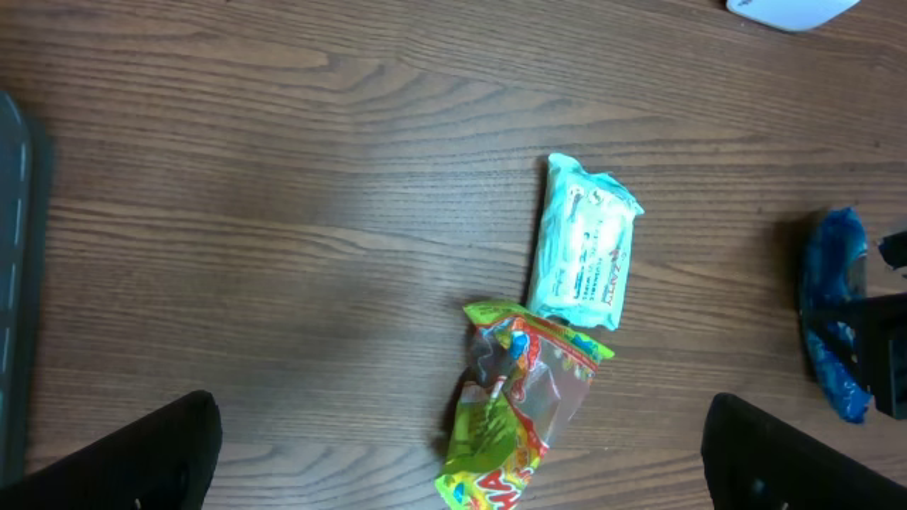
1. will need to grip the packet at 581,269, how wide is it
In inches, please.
About 2.7 in.
